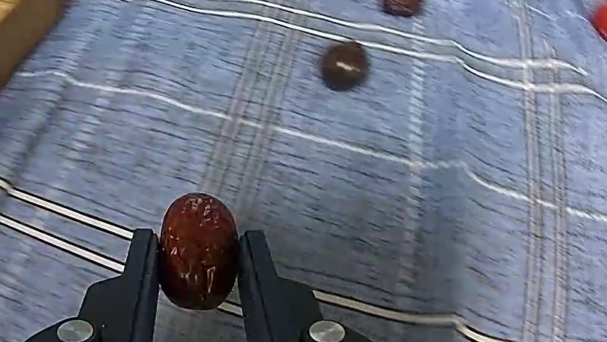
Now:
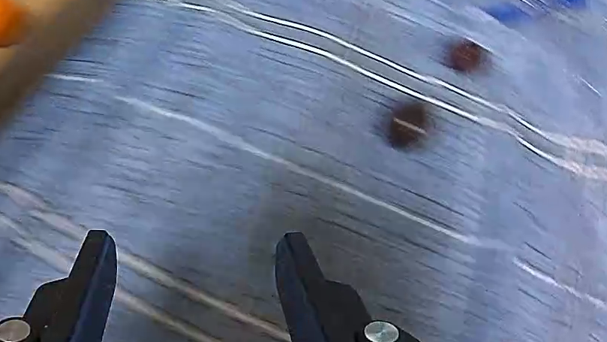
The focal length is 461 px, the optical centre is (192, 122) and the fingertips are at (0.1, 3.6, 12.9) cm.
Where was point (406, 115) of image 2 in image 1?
[342, 58]
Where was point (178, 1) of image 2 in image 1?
out of view
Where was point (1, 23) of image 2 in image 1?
out of view
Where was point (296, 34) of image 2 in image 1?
[231, 6]
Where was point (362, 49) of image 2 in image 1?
[296, 9]
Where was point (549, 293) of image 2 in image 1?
[516, 207]
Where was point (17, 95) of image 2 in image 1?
out of view
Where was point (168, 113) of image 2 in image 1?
[116, 89]
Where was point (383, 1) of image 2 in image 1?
out of view
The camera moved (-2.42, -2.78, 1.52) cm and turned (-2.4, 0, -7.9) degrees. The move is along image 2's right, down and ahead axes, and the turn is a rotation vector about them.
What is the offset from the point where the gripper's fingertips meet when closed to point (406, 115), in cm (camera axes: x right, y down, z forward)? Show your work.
Same point in image 1: (342, 58)
Lens distortion: too large to triangulate
Depth by eye ≈ 19.8 cm
Right of the camera ≈ 9.9 cm
Down from the camera ≈ -0.3 cm
From the fingertips = (right, down, depth) - fingertips = (9.9, -0.3, 19.8) - (0.1, 3.6, 12.9) = (9.8, -3.9, 6.9) cm
Is that point where the fingertips would close? no
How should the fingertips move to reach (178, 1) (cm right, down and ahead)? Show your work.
Same point in image 1: out of view, so can't triangulate
Depth by eye ≈ 26.9 cm
Right of the camera ≈ -0.9 cm
Down from the camera ≈ -7.2 cm
From the fingertips = (right, down, depth) - fingertips = (-0.9, -7.2, 26.9) - (0.1, 3.6, 12.9) = (-1.0, -10.8, 14.0) cm
Is that point where the fingertips would close? no
